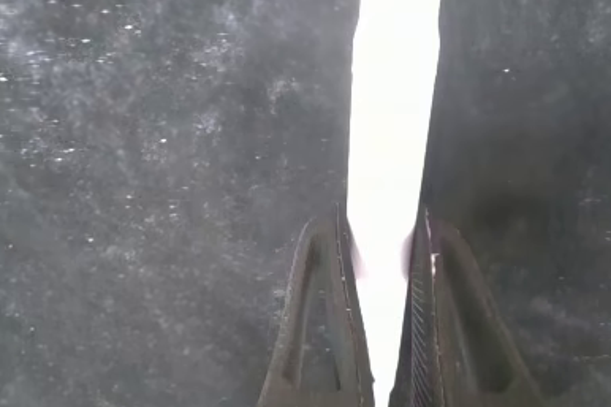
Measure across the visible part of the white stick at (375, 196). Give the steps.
True span ≈ 1.6 cm
Opposite edges: (348, 195), (418, 200)
Span in pixels = √((418 - 348)² + (200 - 195)²) = 70 px
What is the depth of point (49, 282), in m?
0.144
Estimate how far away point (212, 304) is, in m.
0.146
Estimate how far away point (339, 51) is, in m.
0.104
